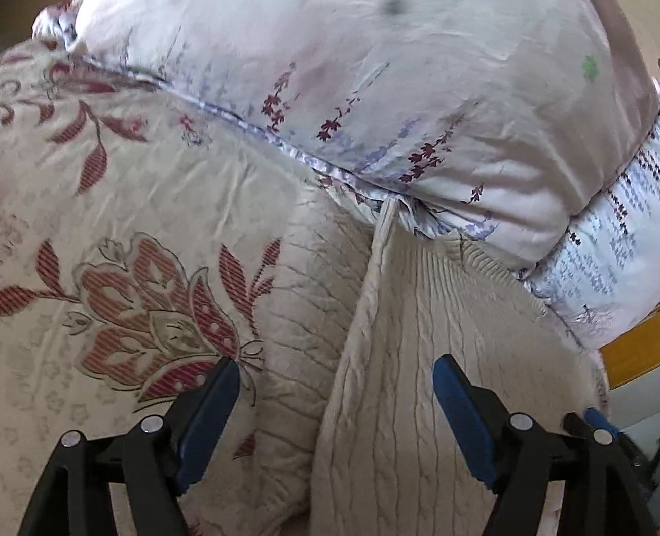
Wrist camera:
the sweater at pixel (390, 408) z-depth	5.7 inches
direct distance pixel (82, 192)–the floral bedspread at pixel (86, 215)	0.6 inches
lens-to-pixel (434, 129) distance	7.0 inches
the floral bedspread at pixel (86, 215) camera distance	4.5 inches
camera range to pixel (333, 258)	6.6 inches
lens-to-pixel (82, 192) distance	4.6 inches
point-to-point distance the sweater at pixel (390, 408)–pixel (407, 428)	0.6 inches
